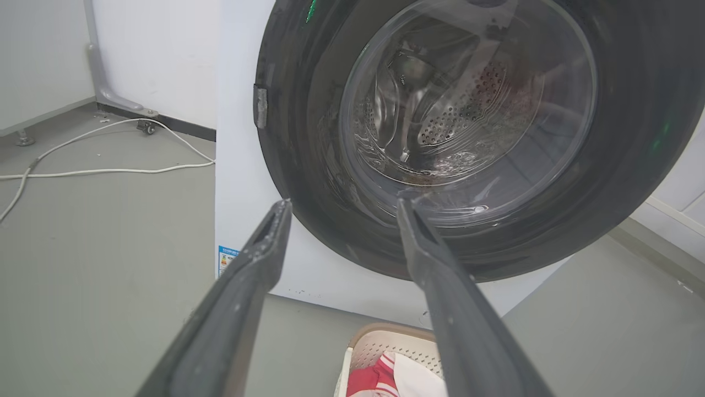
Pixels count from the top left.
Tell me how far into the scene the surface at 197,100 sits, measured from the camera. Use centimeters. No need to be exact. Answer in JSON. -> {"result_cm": 97}
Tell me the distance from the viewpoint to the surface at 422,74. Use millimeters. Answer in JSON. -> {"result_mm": 364}
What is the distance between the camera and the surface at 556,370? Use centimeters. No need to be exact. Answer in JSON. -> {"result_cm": 64}
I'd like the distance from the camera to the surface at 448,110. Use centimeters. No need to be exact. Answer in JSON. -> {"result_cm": 39}
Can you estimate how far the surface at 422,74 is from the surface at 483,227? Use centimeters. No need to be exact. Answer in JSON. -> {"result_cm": 24}
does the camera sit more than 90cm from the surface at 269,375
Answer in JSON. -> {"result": false}
